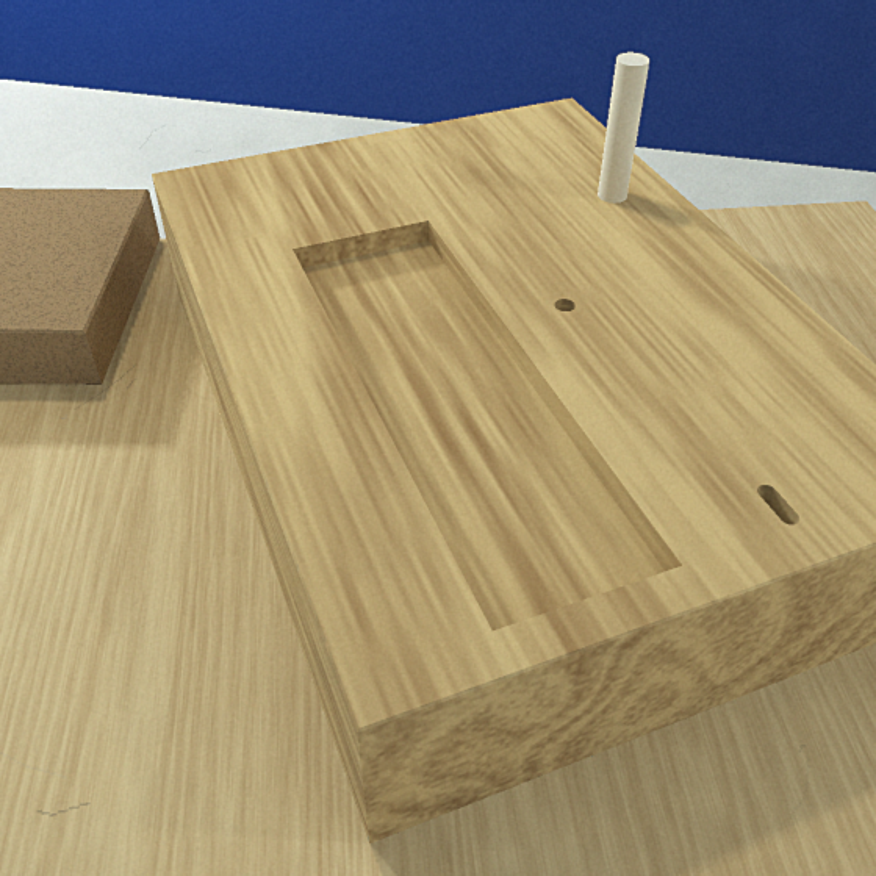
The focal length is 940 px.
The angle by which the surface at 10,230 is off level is 0 deg.
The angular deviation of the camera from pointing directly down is 46 deg.
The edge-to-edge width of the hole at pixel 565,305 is 0.2 inches.
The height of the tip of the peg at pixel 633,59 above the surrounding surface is 1.7 inches.
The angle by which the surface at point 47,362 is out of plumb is 0 deg.
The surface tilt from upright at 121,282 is 0 deg.
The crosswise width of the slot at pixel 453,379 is 1.7 inches.
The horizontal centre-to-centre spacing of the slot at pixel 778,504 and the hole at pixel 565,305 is 3.2 inches.
